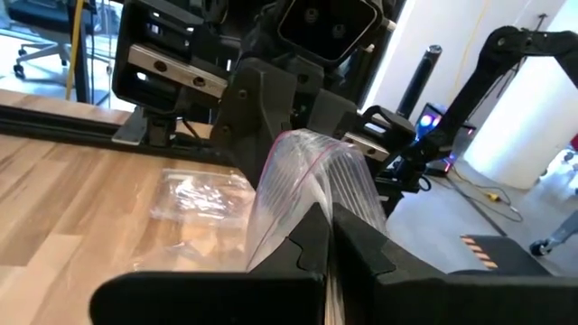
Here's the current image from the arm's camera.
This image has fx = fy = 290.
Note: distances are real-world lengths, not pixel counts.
The distance from point <547, 209> to point <517, 192> is 253 mm.
The depth of point <351, 117> is 169 mm.
Point <145, 222> has a depth from the camera of 450 mm.
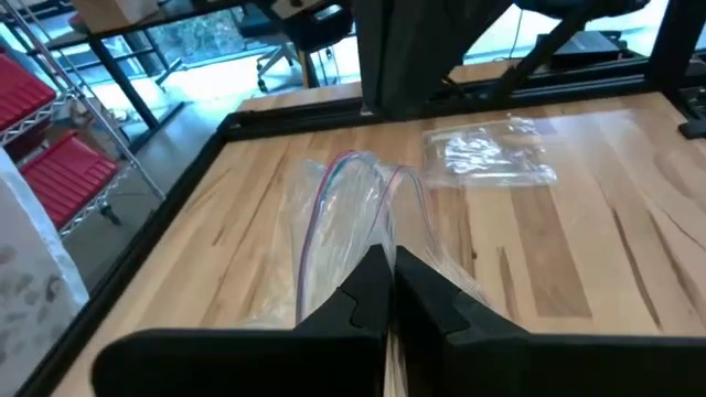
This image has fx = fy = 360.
The distance from point <141, 231> to point <395, 42> is 542 mm.
The depth of point <141, 231> is 522 mm.
Point <266, 67> has a depth from the camera of 2933 mm.
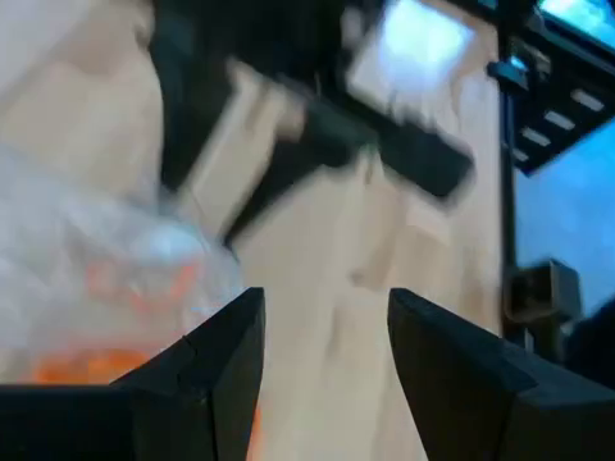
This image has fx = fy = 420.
The distance from point <246, 256> to point <528, 295> is 217 mm.
The depth of point <246, 256> is 288 mm.
Point <26, 54> has a depth from the camera of 296 mm.
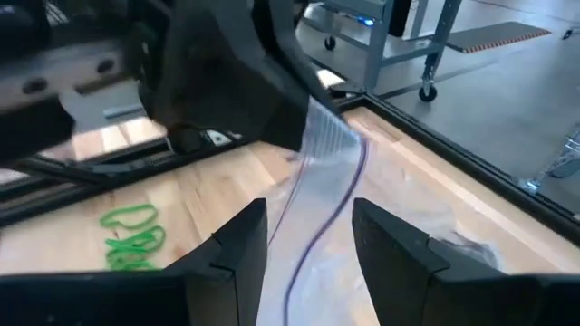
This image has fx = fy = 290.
The distance from point <501, 215> to point <304, 37> is 2871 mm.
The depth of point <304, 37> is 2950 mm.
Point <501, 215> has a depth from the camera of 403 mm.
